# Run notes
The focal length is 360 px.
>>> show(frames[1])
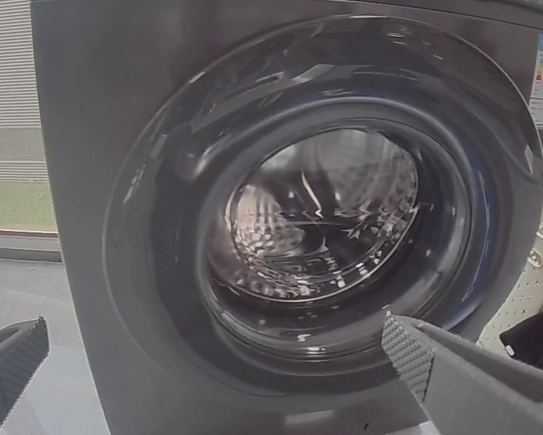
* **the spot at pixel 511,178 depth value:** 35 centimeters
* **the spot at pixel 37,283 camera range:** 90 centimeters
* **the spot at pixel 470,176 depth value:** 35 centimeters
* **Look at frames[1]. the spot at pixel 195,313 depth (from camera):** 37 centimeters
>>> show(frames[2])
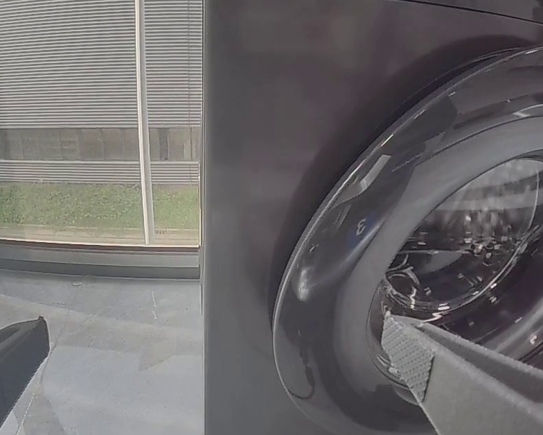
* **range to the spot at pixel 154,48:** 76 centimeters
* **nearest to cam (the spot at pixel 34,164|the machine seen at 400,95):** The machine seen at 400,95
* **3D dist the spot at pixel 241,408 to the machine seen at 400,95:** 36 centimeters
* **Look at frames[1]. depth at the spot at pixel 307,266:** 49 centimeters
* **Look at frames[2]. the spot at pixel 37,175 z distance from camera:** 87 centimeters
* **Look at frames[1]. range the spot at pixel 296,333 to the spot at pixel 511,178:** 31 centimeters
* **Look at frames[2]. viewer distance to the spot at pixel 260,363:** 36 centimeters
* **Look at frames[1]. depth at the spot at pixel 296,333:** 47 centimeters
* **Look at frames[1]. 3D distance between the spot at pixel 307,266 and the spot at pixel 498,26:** 36 centimeters
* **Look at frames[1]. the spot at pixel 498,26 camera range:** 30 centimeters
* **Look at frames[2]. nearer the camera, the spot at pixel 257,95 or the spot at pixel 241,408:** The spot at pixel 257,95
